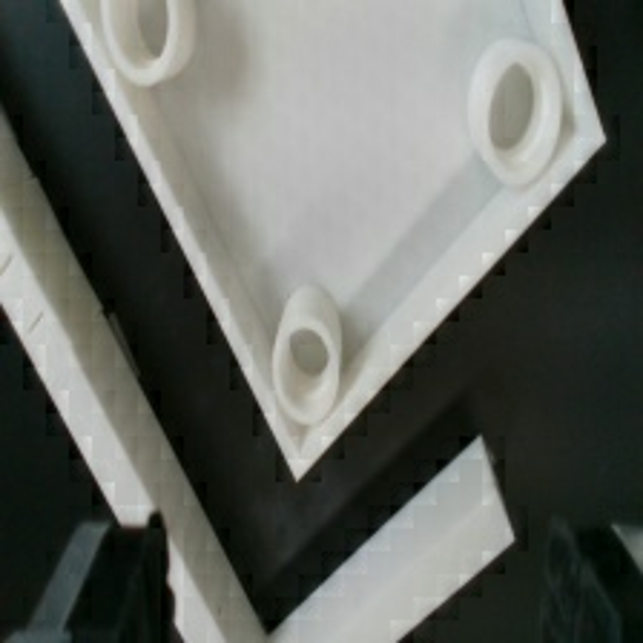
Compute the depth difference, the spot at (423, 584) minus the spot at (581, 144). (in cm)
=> 5.2 centimetres
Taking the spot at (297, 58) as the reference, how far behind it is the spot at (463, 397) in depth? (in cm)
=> 3.4 centimetres
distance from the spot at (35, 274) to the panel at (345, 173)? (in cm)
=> 15.6 centimetres
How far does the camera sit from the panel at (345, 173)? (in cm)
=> 22.6 centimetres
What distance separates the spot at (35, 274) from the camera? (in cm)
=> 22.5 centimetres
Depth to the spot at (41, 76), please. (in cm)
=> 22.7 centimetres
